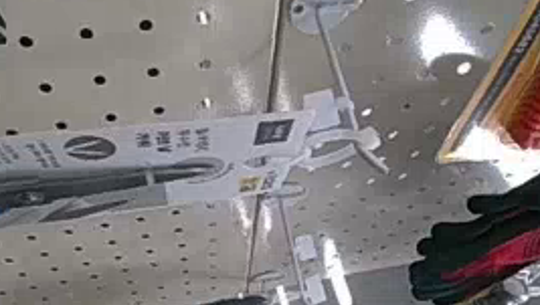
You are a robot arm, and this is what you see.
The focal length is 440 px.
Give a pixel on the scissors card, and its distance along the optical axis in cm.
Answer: (104, 158), 14.9 cm
